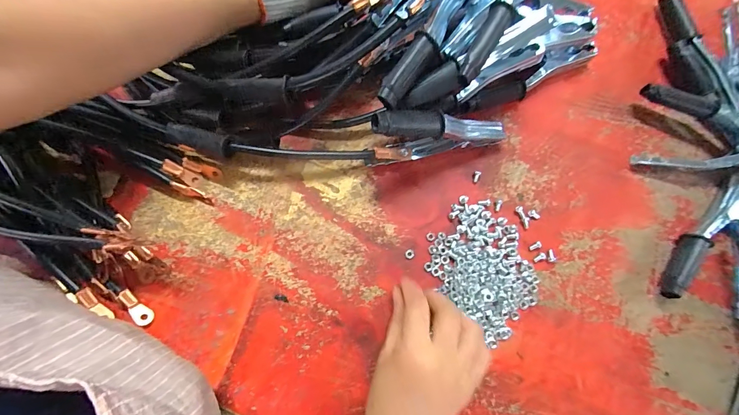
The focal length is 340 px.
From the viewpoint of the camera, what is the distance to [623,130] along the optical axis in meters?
0.35

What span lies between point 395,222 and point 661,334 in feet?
0.86

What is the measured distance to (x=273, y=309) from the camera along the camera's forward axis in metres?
0.32

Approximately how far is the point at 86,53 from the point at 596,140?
44.6cm

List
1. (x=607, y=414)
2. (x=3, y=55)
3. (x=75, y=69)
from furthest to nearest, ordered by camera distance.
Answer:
(x=607, y=414) > (x=75, y=69) > (x=3, y=55)

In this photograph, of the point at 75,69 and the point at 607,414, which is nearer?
the point at 75,69

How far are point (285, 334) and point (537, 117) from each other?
330 millimetres

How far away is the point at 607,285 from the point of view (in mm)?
320

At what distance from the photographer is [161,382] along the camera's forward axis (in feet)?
0.71

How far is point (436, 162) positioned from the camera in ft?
1.13

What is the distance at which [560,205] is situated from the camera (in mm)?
335

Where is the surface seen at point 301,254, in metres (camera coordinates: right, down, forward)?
(-0.065, 0.045, 0.328)

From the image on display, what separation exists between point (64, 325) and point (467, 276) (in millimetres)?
293

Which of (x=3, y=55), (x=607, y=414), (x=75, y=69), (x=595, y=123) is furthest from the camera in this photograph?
(x=595, y=123)

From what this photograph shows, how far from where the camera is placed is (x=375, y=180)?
341mm

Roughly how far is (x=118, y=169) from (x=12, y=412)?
0.24m

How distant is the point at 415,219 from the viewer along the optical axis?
33.3 cm

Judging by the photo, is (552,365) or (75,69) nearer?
(75,69)

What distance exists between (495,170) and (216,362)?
322 millimetres

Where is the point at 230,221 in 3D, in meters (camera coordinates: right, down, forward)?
(-0.136, 0.014, 0.335)

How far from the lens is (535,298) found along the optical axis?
1.042ft

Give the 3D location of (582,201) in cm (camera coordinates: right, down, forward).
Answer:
(21.0, -0.6, 33.5)

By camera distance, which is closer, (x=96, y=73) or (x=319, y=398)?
(x=96, y=73)
